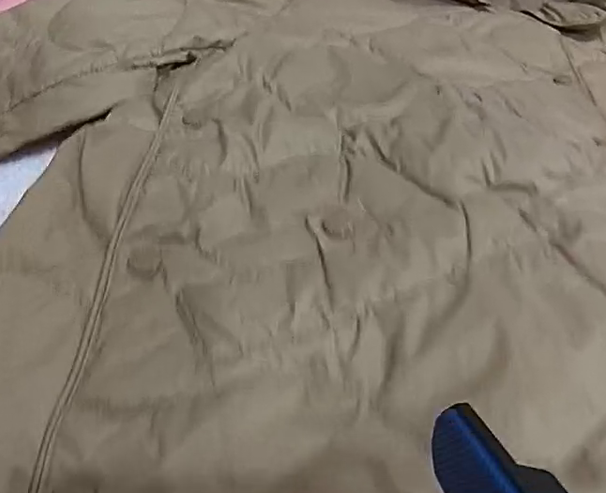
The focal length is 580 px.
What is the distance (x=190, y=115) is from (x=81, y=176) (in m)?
0.066

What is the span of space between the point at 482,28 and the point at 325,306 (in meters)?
0.272

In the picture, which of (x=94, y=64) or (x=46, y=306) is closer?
(x=46, y=306)

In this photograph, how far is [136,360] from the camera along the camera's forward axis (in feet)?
0.594

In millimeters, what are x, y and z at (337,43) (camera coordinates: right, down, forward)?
(23, -121, 332)

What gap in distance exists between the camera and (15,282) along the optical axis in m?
0.195

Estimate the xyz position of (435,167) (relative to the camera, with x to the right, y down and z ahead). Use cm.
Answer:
(5.8, -3.3, 24.3)

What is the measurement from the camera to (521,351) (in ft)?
0.565

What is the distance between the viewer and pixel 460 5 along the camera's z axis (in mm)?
401

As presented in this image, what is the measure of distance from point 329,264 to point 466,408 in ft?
0.354

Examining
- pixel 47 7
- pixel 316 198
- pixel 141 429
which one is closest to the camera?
pixel 141 429

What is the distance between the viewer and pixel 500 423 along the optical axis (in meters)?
0.156

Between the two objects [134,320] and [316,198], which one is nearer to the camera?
[134,320]

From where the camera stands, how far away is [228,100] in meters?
0.280

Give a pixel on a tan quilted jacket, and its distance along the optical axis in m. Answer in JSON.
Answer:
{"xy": [382, 291], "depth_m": 0.200}

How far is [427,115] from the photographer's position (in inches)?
10.64

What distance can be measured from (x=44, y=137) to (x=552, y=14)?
378 mm

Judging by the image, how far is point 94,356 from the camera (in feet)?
0.594
